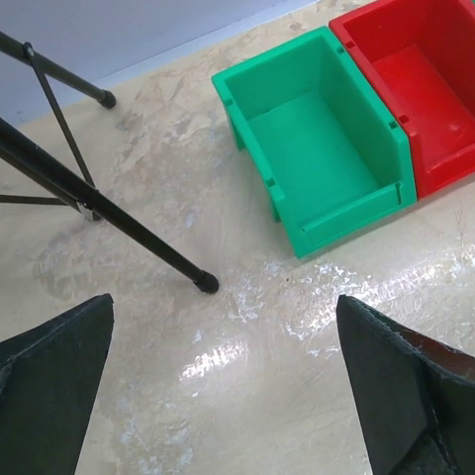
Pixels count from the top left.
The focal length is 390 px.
<question>The red bin at (459, 88), left or right of the fingertips, and how much?</question>
<answer>Right: 22.9 cm</answer>
<question>In a straight line, how far is the green plastic bin at (330, 148) from the fingertips?</question>
<answer>29.5 cm</answer>
<question>In the direction the gripper is pointing, how far off is the red bin at (459, 88)?</question>
<answer>29.2 cm</answer>
